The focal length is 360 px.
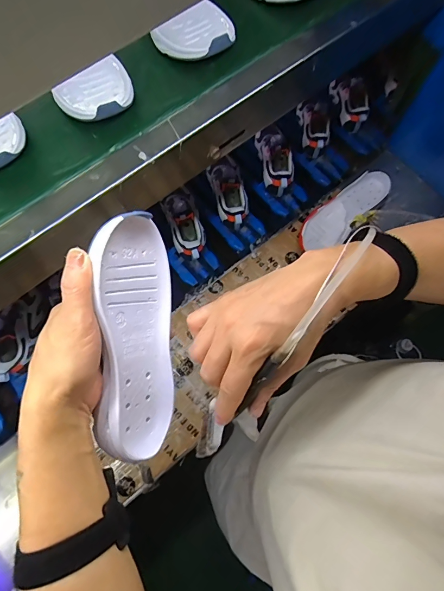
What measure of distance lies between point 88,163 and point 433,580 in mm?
456

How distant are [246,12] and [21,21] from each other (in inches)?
10.88

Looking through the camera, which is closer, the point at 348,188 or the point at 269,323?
the point at 269,323

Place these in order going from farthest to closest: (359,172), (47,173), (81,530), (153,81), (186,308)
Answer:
1. (359,172)
2. (186,308)
3. (153,81)
4. (47,173)
5. (81,530)

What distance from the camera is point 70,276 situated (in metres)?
0.274

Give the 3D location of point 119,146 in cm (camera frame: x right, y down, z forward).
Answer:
(-12.0, -17.3, 41.4)

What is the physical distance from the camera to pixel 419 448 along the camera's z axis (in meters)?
0.239

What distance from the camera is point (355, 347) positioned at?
3.717 feet

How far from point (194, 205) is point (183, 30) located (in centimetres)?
37.7

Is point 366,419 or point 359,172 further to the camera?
point 359,172

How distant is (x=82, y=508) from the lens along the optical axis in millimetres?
260

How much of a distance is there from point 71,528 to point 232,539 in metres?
0.392

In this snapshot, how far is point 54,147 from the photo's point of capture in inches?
16.28

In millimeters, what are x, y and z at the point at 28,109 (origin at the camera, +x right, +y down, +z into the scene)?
(-227, -218, 417)

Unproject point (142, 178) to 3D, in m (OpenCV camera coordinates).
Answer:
(-0.172, -0.254, 0.770)

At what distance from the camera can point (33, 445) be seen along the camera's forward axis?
0.836ft

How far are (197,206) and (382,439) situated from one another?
652 millimetres

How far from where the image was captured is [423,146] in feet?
2.918

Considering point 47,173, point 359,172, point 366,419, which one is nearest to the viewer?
point 366,419

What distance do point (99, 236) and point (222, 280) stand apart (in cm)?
47.3

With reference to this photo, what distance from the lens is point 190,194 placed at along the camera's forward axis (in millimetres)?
806

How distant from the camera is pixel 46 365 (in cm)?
26.3
